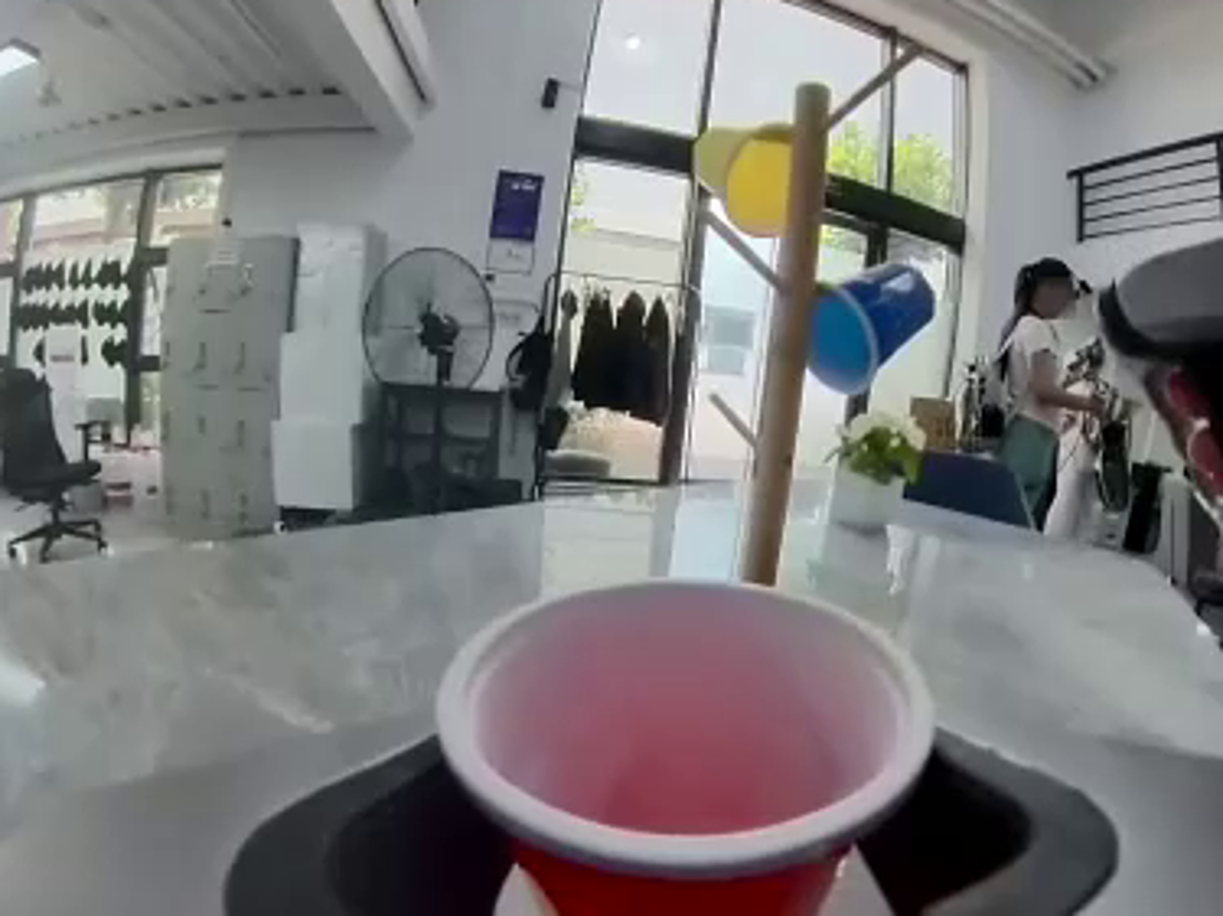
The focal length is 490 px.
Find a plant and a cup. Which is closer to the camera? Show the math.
Plant: at (878, 448), depth ≈ 58.7 cm
Cup: at (865, 317), depth ≈ 25.4 cm
Compare the depths: 25.4 < 58.7
Answer: cup
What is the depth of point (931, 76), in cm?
376.0
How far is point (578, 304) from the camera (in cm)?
306.1
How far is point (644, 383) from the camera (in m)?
3.059
